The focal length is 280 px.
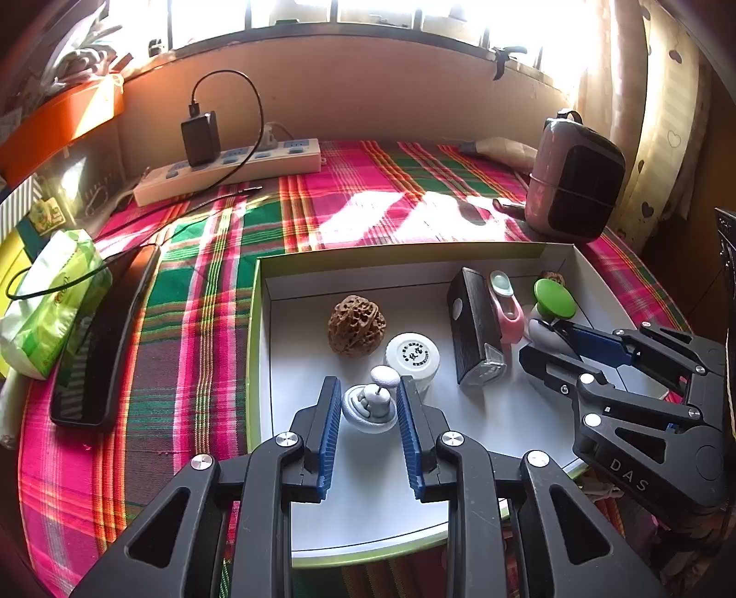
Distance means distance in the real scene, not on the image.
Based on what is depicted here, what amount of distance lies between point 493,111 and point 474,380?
1.781 ft

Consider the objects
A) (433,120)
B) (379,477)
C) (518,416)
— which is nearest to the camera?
(379,477)

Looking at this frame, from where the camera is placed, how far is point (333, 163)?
1.099 ft

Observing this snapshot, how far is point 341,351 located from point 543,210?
247 mm

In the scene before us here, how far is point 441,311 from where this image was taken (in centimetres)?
17.6

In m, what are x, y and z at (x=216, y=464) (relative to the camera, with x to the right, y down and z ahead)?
(-0.043, 0.043, 0.063)

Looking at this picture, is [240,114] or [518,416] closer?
[518,416]

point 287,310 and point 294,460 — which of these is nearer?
point 294,460

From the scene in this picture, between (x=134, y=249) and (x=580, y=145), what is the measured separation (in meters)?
0.420

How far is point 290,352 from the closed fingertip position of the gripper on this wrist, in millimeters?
48

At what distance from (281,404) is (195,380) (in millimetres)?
55

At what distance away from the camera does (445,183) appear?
0.319 m

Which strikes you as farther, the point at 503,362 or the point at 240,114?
the point at 240,114

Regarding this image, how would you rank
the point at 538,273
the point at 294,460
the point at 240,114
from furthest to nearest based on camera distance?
the point at 240,114 → the point at 538,273 → the point at 294,460

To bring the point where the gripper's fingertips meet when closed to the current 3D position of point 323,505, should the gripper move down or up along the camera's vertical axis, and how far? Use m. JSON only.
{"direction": "down", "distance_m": 0.049}

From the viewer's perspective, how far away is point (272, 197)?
0.853ft

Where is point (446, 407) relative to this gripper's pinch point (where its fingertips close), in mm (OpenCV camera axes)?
(41, 13, 5)

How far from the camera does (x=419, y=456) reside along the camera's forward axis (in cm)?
7.2

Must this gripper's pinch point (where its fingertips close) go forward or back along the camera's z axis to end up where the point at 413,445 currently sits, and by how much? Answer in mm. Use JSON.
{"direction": "back", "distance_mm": 54}

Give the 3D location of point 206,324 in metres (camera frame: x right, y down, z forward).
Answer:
(-0.101, 0.007, 0.158)

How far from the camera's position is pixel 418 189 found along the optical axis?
297mm

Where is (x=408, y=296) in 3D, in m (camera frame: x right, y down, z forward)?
(0.026, -0.011, 0.181)

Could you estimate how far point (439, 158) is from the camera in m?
0.385

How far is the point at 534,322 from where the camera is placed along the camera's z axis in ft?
0.473

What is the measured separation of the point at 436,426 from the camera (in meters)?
0.087

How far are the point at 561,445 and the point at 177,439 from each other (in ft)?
0.683

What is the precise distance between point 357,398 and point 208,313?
0.116 metres
